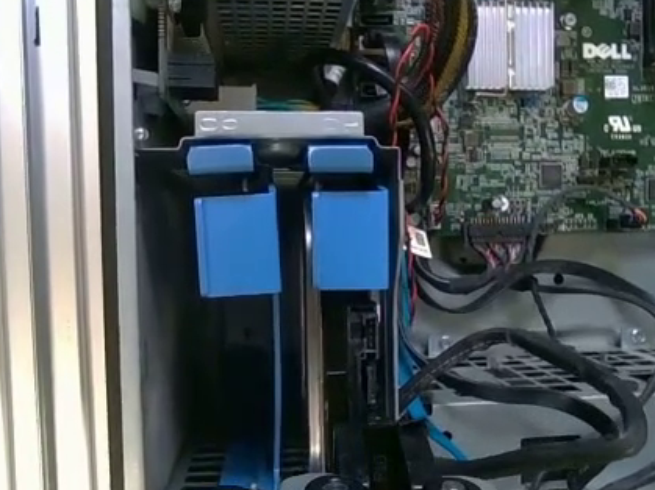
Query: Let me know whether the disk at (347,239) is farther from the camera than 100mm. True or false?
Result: True
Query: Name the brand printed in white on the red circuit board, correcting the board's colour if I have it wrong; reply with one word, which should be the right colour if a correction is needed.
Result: Green
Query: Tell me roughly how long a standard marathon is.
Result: About 42 kilometres
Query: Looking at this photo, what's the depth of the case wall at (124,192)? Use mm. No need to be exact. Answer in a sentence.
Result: The range from the camera to the case wall at (124,192) is 148mm.
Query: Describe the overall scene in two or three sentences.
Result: The view looks into an open computer case with a metal interior. A dark drive bay with plastic pull tabs sits near the middle, with a green circuit board at the upper right. Thick black cables loop across the lower right, and pale ribbed metal runs down the left edge.
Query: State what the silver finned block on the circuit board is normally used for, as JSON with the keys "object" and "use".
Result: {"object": "heatsink", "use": "drawing heat away from a chip to keep it cool"}
